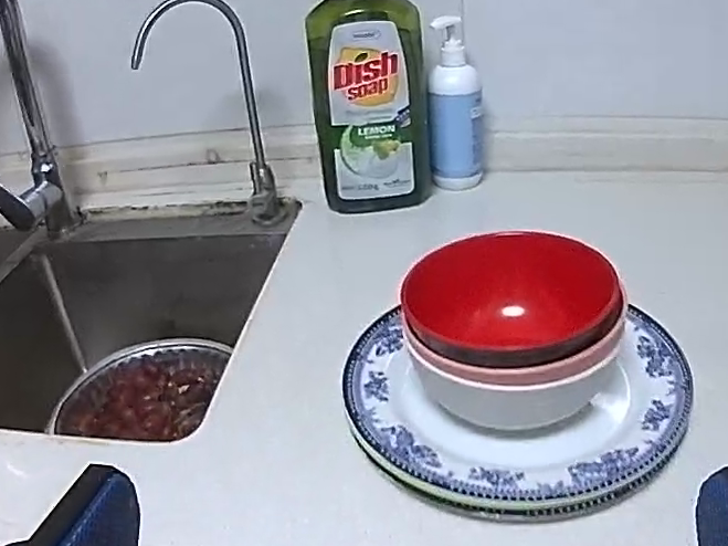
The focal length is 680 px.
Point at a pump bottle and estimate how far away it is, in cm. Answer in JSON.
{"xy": [456, 107], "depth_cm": 65.5}
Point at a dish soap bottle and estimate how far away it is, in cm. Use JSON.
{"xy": [367, 102], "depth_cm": 60.7}
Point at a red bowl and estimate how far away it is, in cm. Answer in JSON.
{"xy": [508, 292], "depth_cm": 40.4}
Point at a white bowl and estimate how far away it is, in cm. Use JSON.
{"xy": [514, 406], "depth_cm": 33.3}
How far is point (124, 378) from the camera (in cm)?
65.6
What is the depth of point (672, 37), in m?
0.67
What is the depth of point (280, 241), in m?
0.68
